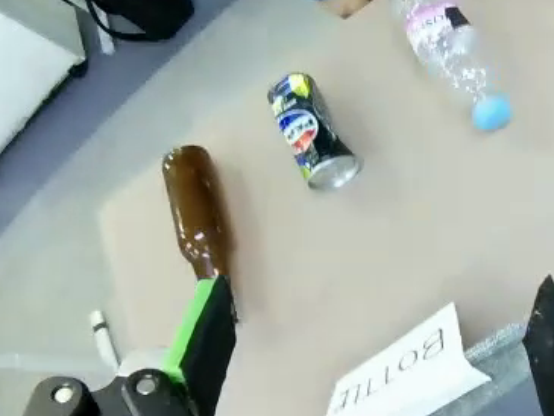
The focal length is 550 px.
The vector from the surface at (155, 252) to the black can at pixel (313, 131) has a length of 19.3 cm.
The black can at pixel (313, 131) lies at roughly 43.5 cm from the camera.
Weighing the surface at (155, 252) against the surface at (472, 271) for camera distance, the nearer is the surface at (472, 271).
